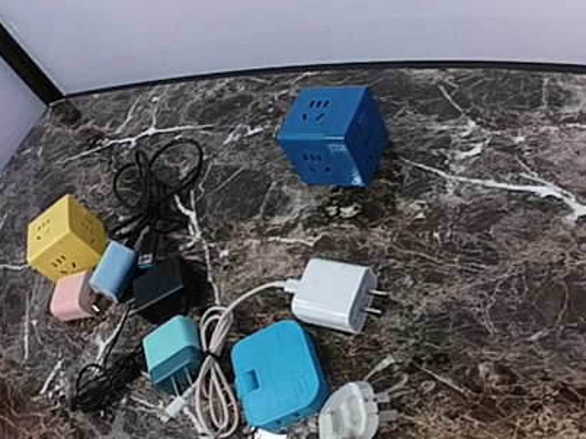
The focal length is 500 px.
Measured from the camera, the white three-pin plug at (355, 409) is 25.7 centimeters away.
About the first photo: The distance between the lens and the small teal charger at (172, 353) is 33.8 centimeters.
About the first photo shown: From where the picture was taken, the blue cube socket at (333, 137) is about 35.0 centimeters away.
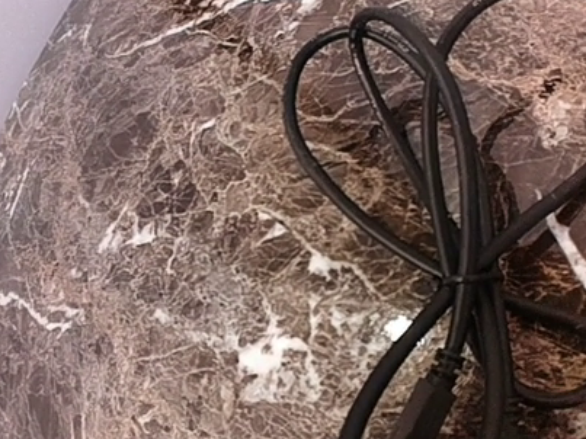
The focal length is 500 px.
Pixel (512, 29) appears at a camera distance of 14.2 centimeters.
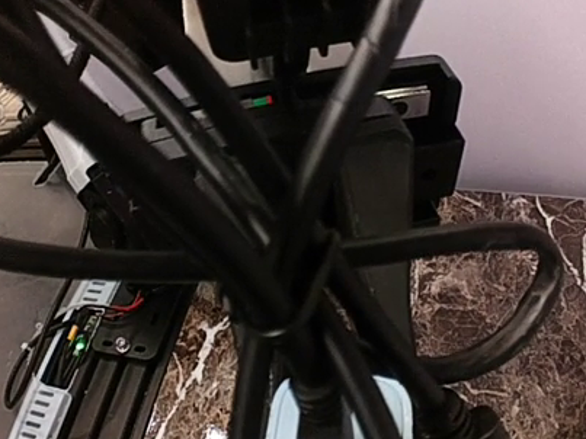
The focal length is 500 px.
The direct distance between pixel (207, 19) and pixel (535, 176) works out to 57.7 centimeters.
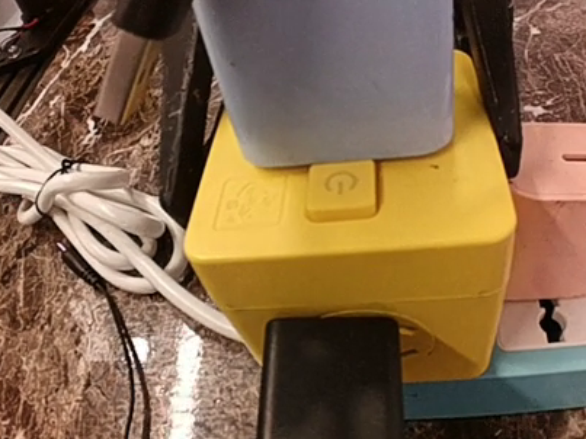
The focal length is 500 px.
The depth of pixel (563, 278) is 11.9 centimeters.
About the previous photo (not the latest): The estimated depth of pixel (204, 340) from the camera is 43.5 centimeters.
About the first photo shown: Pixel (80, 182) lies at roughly 59.0 centimeters from the camera.
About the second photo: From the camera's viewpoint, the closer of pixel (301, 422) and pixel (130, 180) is pixel (301, 422).
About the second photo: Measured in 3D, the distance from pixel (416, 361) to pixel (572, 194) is 5.9 centimeters.
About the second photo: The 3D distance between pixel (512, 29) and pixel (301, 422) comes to 13.9 centimeters.
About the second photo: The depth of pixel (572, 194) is 11.2 centimeters.
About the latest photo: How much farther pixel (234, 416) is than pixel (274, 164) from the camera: 6.7 centimeters.
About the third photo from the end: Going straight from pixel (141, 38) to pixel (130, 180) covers 10.9 centimeters.
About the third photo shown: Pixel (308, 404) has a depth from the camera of 6.3 centimeters.
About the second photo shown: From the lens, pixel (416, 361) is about 12.5 centimeters away.
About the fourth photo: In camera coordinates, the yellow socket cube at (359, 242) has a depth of 8.0 centimeters.
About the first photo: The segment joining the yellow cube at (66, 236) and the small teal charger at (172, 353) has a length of 17.5 centimeters.
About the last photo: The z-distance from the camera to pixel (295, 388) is 8.2 centimeters.
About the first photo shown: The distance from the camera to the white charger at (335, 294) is 31.2 centimeters.
